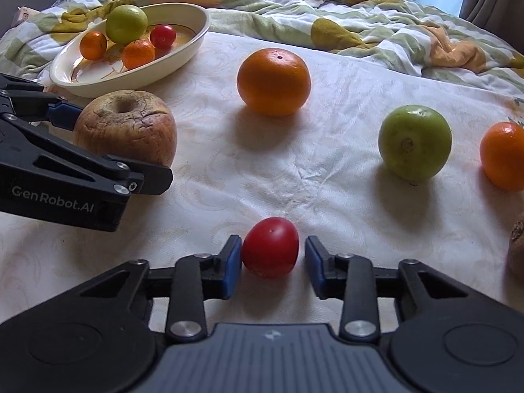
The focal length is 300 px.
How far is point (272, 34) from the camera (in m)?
0.667
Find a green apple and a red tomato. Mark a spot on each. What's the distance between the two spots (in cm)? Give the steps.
Green apple: pixel (415, 136), depth ≈ 16.8 cm
Red tomato: pixel (271, 246), depth ≈ 12.7 cm
Offset across the image ≈ 10.5 cm
Depth offset = 16.8 - 12.7 = 4.1 cm
Distance = sqrt(offset across the image^2 + depth offset^2) = sqrt(10.5^2 + 4.1^2) = 11.3 cm
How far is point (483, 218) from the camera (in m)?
0.171
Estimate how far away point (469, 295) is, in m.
0.061
